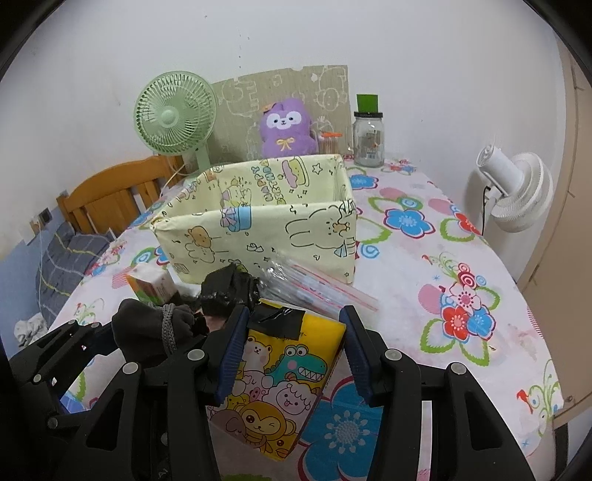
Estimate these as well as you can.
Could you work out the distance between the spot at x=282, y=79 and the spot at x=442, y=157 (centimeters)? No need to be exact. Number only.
55

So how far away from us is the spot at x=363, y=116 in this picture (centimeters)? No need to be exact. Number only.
44

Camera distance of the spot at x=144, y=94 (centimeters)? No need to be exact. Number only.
34

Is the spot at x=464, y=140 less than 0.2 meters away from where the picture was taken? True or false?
False.

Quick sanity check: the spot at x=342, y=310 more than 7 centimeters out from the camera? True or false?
True.

